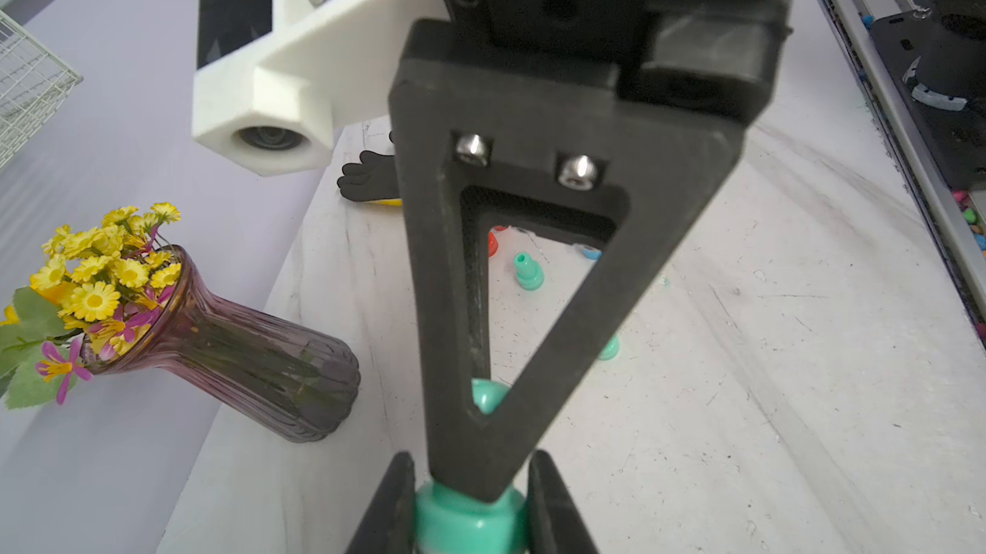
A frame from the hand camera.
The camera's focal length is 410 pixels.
Q1. For alignment with the vase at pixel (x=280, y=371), what lateral step should the arm take?
A1. left by 177 mm

